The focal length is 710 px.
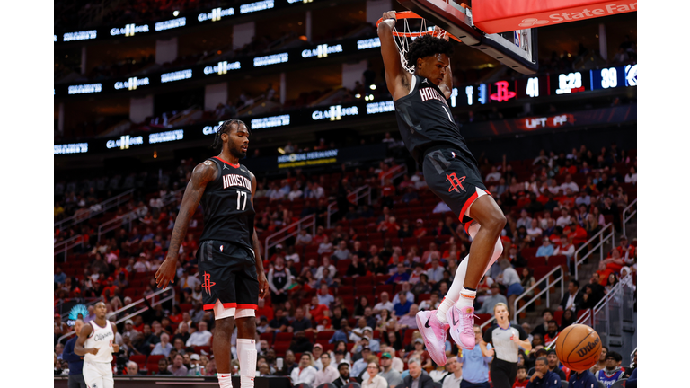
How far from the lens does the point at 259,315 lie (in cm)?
1767

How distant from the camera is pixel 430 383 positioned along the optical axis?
1075 cm

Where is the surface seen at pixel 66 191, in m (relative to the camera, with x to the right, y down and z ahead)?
(-12.54, -0.10, 32.00)

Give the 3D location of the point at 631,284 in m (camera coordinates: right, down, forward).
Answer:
(5.02, 1.58, 12.48)

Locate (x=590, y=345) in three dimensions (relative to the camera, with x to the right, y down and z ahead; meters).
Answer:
(2.87, 1.77, 8.30)

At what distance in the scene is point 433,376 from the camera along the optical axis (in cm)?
1214

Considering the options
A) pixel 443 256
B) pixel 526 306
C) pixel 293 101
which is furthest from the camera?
pixel 293 101

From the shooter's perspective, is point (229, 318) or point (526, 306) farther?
point (526, 306)

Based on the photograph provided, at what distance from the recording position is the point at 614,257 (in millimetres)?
14164

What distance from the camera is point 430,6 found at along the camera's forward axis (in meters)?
6.06

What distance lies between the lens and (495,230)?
5211mm

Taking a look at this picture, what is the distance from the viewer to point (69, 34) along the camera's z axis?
110 feet

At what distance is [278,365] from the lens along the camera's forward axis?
13.6 meters

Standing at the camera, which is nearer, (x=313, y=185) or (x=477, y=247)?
(x=477, y=247)

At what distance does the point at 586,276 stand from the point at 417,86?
1143 centimetres

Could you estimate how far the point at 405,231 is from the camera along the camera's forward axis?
19469mm

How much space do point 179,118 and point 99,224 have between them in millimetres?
6097

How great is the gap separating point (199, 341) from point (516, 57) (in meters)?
10.9

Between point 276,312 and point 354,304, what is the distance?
6.21 feet

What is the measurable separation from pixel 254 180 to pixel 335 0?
75.2 feet

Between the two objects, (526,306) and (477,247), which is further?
(526,306)

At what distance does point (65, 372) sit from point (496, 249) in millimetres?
11833

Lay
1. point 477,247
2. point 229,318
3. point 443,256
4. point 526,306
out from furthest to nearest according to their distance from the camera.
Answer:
point 443,256 → point 526,306 → point 229,318 → point 477,247
